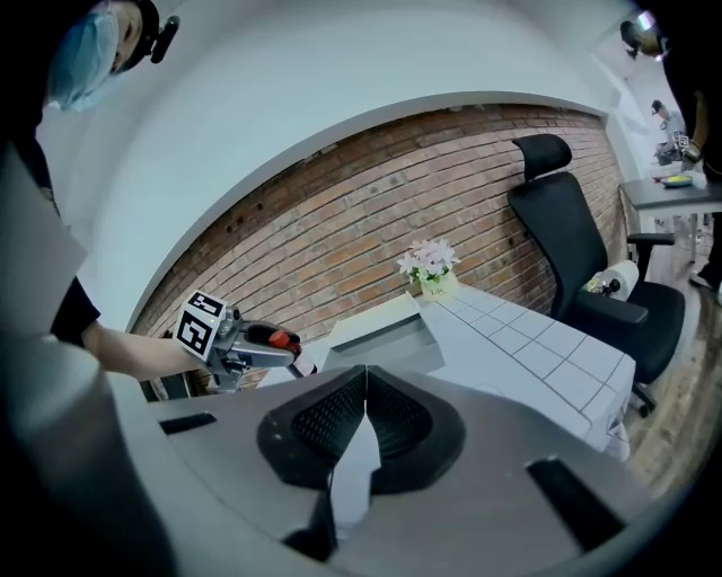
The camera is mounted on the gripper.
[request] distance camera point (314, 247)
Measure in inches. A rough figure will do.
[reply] Its depth is about 25in.
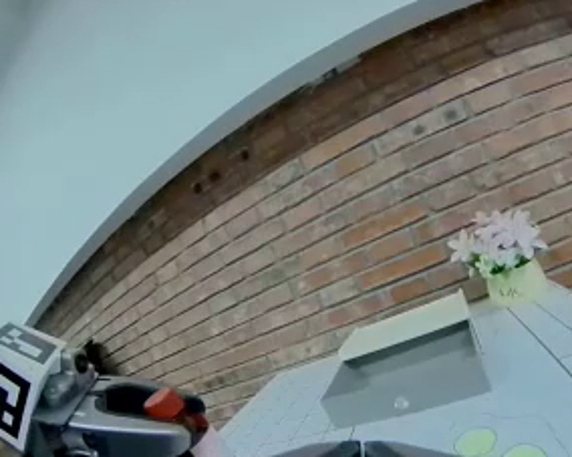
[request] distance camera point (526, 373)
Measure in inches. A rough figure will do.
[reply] Its depth is about 11in.
